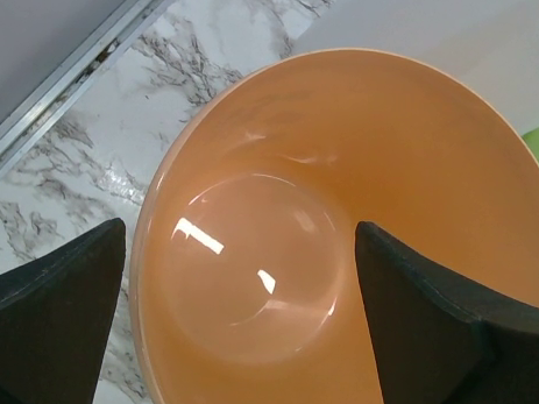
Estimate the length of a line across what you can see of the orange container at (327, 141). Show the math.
Physical size ≈ 22.7 cm
Edges: (147, 383), (507, 124)
Size in pixels = √((507 - 147)² + (383 - 124)²) = 443 px
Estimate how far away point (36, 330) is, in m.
0.089
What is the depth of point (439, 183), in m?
0.293
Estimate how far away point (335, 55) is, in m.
0.238
